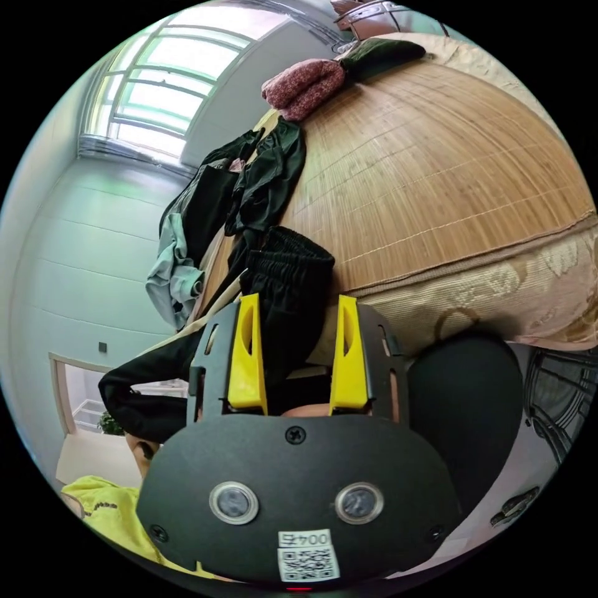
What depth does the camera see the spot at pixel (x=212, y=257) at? Estimated at 75.1 centimeters.
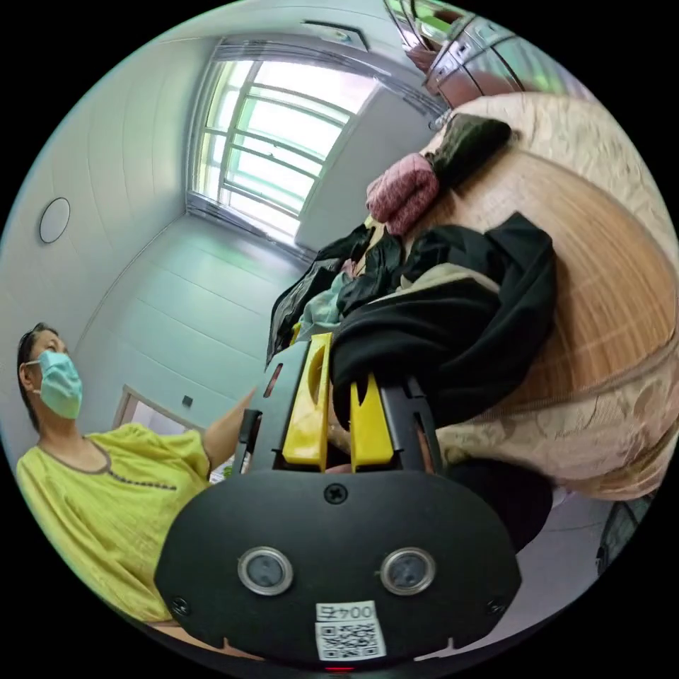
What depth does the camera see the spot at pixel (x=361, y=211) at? Estimated at 230.4 centimeters.
